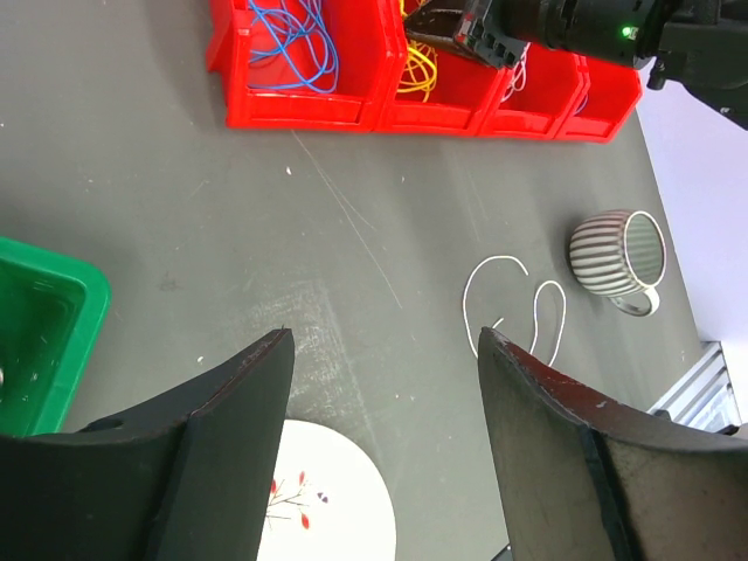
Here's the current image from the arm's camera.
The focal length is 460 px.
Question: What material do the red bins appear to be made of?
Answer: The red bins appear to be made of plastic.

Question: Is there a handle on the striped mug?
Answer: Yes, the striped mug has a handle.

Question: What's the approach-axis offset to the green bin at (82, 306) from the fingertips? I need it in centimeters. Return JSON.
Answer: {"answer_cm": 5.5}

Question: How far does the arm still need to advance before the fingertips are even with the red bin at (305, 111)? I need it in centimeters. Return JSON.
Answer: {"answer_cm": 22.9}

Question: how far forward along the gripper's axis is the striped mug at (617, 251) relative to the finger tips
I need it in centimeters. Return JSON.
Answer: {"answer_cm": 25.9}

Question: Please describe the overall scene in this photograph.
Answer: The photograph shows a grey work surface viewed from above, with a row of red bins holding coloured cords along the top. A green container, a white item with a plant design, a loose white cord and a mug are also on the surface. Dark gripper fingers extend into view from the bottom, and another black robotic arm reaches into the bins.

